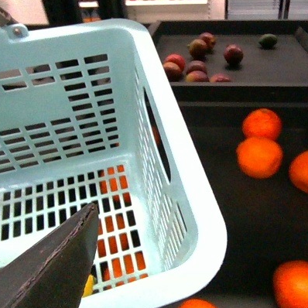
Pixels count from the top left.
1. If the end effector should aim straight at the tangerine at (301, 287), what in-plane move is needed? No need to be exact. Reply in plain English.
Just 13 cm to the right and 31 cm down.
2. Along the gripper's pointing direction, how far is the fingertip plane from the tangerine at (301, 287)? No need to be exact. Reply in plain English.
Approximately 20 cm.
